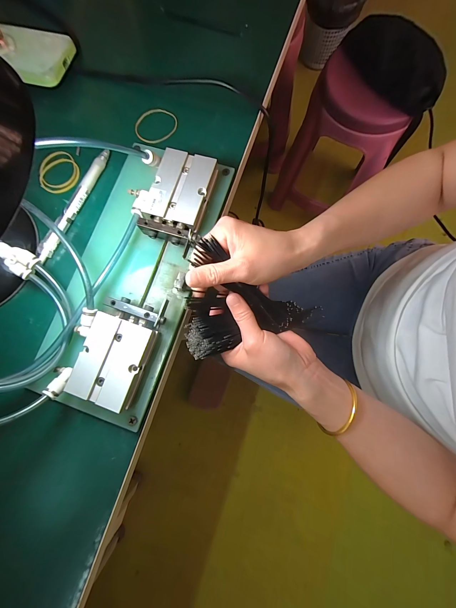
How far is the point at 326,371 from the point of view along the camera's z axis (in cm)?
24.4

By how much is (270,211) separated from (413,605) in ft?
5.04

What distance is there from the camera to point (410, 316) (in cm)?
31.3

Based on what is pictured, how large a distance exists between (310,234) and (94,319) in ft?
0.69

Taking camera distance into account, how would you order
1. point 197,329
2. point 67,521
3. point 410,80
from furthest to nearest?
point 410,80 > point 67,521 > point 197,329

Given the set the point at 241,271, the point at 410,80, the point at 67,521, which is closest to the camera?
the point at 241,271

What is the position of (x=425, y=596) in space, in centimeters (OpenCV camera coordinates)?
(70.0, 103.5, 86.2)

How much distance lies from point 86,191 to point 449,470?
18.31 inches

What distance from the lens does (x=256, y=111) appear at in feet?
0.93

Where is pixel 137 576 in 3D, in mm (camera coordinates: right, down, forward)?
(-337, 1011, 903)

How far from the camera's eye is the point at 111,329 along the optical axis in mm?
218

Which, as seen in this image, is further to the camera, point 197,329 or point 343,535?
point 343,535

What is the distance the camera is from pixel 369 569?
89.3 cm

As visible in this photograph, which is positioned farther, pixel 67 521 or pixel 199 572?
pixel 199 572

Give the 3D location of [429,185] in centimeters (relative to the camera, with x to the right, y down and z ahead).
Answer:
(20.3, -11.9, 24.6)

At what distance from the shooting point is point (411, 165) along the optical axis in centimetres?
25.4

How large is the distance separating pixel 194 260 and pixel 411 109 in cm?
74.8

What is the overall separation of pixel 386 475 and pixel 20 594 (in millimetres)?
452

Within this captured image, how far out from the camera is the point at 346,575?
0.89m

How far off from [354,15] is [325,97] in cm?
76.2

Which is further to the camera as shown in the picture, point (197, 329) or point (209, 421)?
point (209, 421)

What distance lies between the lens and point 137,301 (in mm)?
240

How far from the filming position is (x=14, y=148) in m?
0.11
